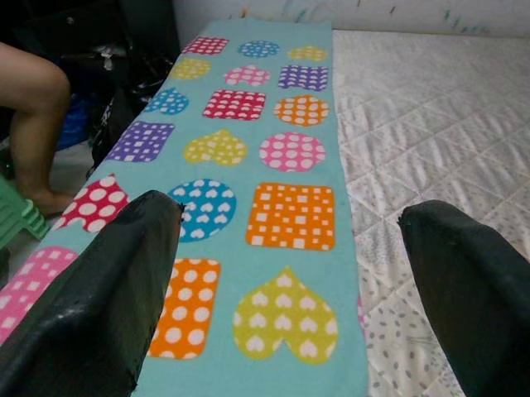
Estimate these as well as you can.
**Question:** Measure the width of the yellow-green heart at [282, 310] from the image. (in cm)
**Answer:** Approximately 12.2 centimeters.

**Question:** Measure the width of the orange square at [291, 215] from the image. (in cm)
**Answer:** Approximately 13.5 centimeters.

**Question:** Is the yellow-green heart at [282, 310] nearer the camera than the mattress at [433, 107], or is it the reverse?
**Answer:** The yellow-green heart is the nearer one.

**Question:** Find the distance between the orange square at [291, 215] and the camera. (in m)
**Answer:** Around 0.554 meters.

